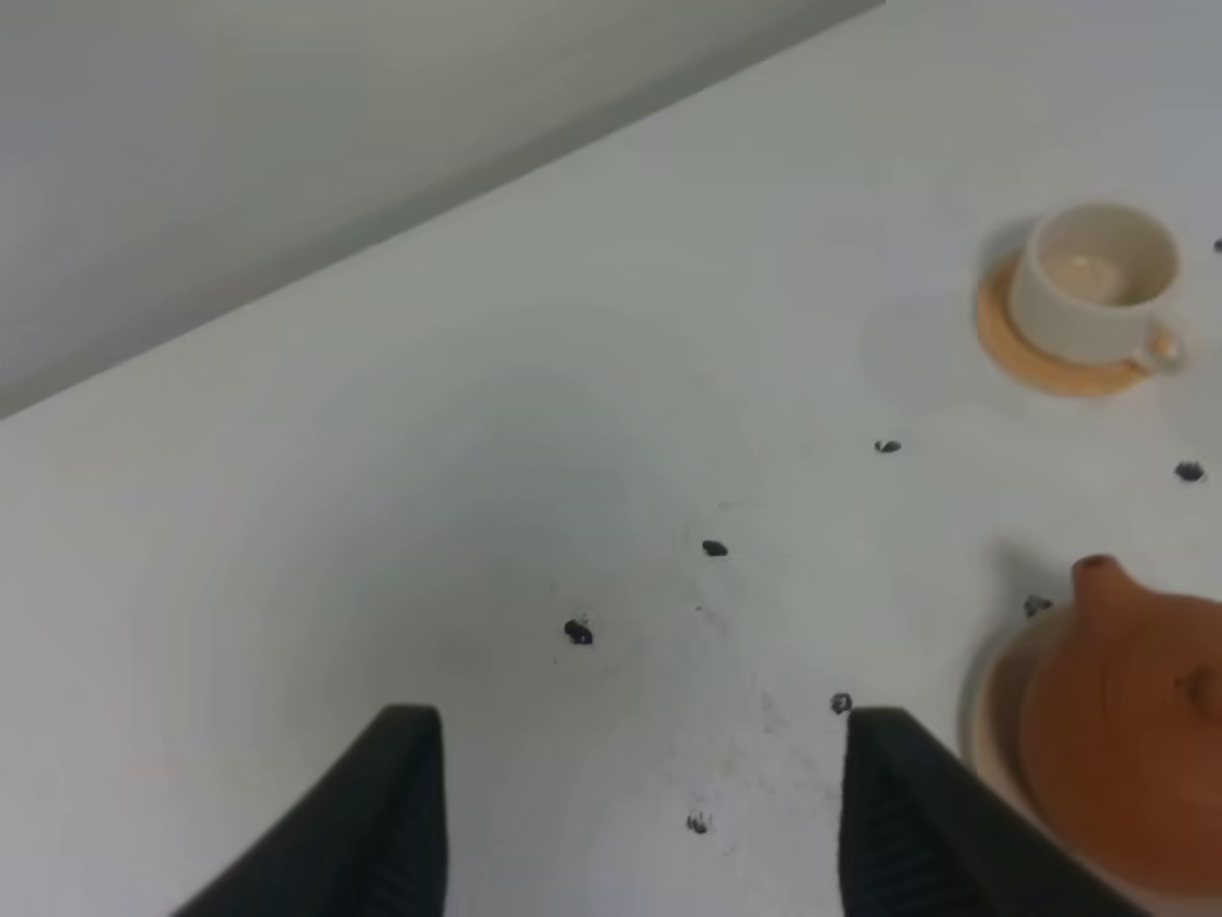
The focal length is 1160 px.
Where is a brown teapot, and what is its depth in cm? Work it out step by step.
Pixel: (1121, 707)
Edge pixels: (1120, 566), (1120, 875)
Size in the image = 875 - 566 = 309 px
Actual size ≈ 9.1 cm
Distance from the camera = focal length × actual size / size in the image = 1160 × 9.1 / 309 = 34.2 cm
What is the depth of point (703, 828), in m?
0.38
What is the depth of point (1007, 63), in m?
0.53
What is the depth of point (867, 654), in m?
0.40
